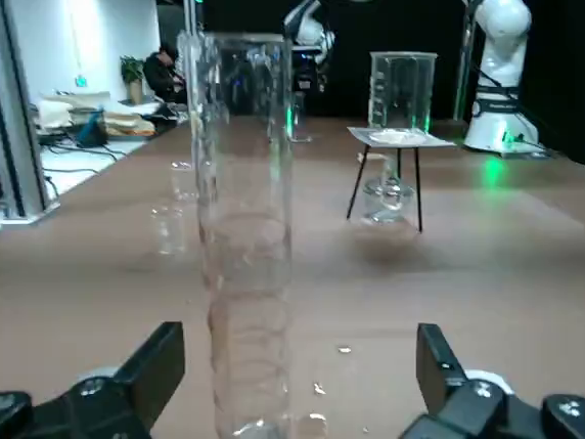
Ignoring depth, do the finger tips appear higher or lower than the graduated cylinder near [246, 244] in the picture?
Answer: lower
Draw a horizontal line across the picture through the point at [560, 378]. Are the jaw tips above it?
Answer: yes
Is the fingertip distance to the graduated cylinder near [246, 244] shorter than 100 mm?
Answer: yes
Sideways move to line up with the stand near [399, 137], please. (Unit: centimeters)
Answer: right 10.7
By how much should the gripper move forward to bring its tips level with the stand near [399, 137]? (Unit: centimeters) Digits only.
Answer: 41.8
